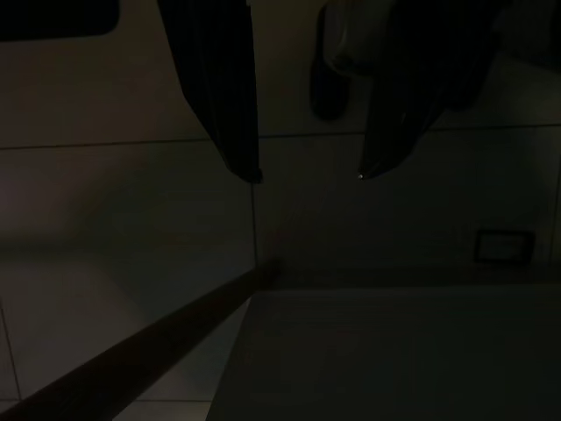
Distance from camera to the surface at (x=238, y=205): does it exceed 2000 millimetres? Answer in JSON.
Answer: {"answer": false}
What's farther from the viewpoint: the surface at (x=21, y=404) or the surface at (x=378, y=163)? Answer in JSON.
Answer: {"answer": "surface at (x=21, y=404)"}
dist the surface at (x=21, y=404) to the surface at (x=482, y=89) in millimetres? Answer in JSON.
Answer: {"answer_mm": 741}
